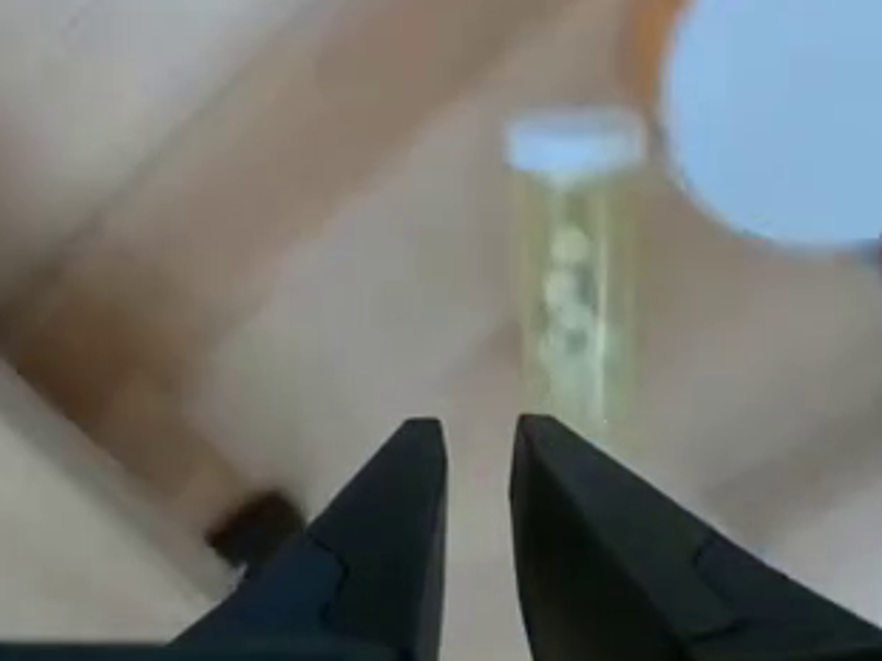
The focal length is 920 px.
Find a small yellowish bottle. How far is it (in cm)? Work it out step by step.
Location: (571, 143)
Edge pixels: (520, 279), (636, 279)
Apparent size = 636 − 520 = 116 px
Physical size ≈ 2.6 cm
Depth = focal length × physical size ÷ apparent size = 920 × 2.6 ÷ 116 = 20.6 cm
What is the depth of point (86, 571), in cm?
19.2
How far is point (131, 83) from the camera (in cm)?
19.7
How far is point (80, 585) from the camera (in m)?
0.19
